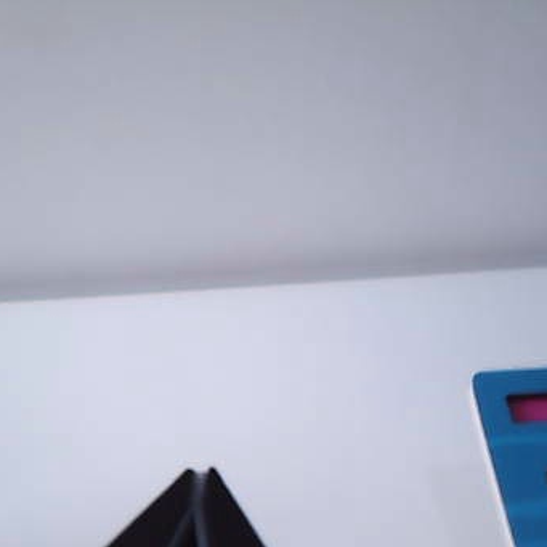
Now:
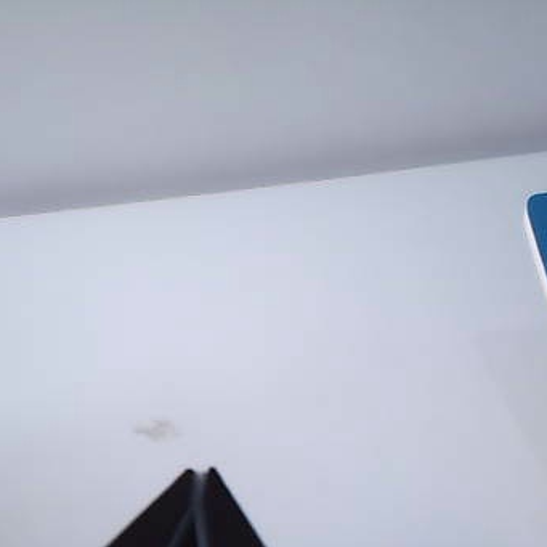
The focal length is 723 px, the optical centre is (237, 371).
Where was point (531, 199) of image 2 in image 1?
[476, 377]
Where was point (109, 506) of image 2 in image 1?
out of view
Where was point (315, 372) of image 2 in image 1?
[285, 507]
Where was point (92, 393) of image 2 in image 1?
[79, 519]
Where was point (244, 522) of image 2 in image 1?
on the gripper
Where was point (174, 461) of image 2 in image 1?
out of view
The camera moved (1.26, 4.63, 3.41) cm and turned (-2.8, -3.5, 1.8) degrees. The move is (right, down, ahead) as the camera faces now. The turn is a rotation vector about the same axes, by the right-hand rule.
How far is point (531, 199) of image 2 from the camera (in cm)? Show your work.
Same point in image 1: (476, 377)
Lens distortion: small
With the camera's turn undone = (476, 377) rotated by (2.8, 3.5, -1.8) degrees = (526, 333)
Shift in y = 333 − 199 = 134 px
Pixels from centre = 333 − 371 = -38 px
Depth = (focal length × move down − pixels from centre × move ahead) / shift = (723 × 4.63 − (-38) × 3.41) / 134 = (3347.49 − (-129.58)) / 134 = 3477.07 / 134 = 25.9 cm
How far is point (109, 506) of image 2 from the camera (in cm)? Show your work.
Same point in image 1: out of view, so can't triangulate
Estimated depth ≈ 26.9 cm
